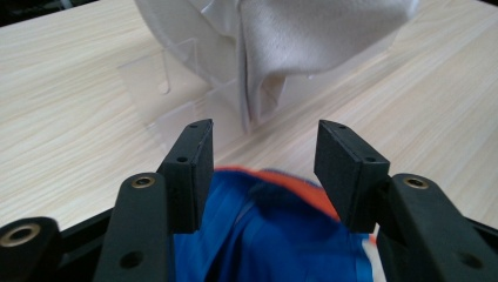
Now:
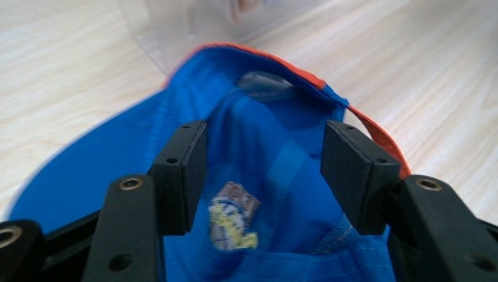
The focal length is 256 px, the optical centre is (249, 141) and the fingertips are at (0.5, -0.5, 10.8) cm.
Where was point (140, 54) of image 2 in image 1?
[151, 144]
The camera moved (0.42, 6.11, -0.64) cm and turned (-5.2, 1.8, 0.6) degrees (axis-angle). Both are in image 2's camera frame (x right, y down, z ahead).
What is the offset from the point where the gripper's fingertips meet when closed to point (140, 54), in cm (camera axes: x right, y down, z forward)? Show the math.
Same point in image 1: (151, 144)
Lens distortion: small
Without the rotation = (151, 144) rotated by (5.2, -1.8, -0.6) degrees = (141, 122)
Shift in y = 122 - 54 = 68 px
Pixels from centre = 122 - 141 = -19 px
Depth = (focal length * move down - pixels from centre * move ahead) / shift = (256 * 6.11 - (-19) * (-0.64)) / 68 = (1564.16 - 12.16) / 68 = 1552 / 68 = 22.8 cm
Right of the camera = (x - centre x) * depth / focal length = (140 - 249) * 22.8 / 256 = -9.7 cm
Down from the camera = (y - centre y) * depth / focal length = (54 - 141) * 22.8 / 256 = -7.7 cm
Offset = (right, down, depth) - fingertips = (-9.7, -7.7, 22.8) - (0.5, -0.5, 10.8) = (-10.2, -7.2, 12.0) cm
Would closing now pinch that exact spot? no
